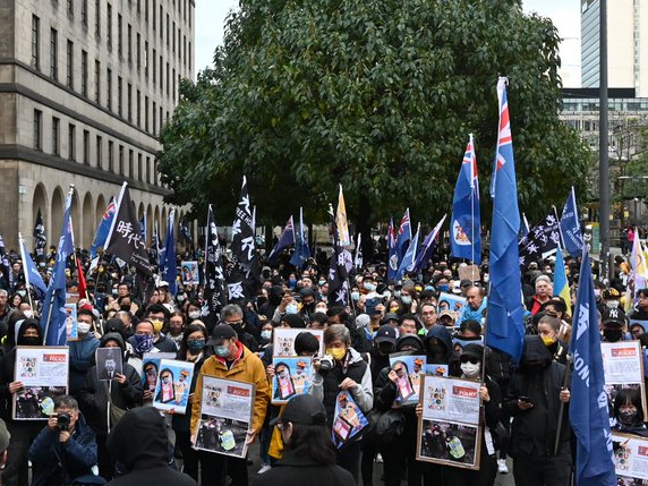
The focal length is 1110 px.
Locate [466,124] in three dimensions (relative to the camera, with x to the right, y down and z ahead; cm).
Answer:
(426, -356, 3289)

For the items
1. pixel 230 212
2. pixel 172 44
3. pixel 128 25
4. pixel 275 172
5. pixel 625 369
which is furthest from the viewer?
pixel 172 44

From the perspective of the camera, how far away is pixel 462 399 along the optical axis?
27.6 ft

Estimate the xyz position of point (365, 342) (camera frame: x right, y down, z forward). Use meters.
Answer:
(0.46, 1.10, 12.20)

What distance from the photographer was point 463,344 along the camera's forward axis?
29.0 ft

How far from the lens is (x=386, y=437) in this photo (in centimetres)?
889

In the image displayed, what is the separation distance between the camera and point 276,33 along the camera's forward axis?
114ft

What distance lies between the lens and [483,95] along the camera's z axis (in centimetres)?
3335

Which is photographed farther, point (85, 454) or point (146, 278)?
point (146, 278)

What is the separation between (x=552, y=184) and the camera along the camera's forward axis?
34.9m

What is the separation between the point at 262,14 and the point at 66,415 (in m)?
30.8

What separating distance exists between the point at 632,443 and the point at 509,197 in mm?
2177

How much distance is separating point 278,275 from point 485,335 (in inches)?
673

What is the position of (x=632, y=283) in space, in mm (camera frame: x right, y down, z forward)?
(5202, 687, 18417)

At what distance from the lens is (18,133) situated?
4078 cm

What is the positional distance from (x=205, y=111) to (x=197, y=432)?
101ft

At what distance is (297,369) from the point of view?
9.36m

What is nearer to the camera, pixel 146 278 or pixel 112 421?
pixel 112 421

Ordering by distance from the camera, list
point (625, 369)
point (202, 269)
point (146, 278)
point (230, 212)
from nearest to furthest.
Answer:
1. point (625, 369)
2. point (146, 278)
3. point (202, 269)
4. point (230, 212)

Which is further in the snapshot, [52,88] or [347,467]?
[52,88]

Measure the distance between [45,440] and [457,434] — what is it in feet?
10.9

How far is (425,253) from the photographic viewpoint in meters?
22.8

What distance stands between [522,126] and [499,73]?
191 centimetres
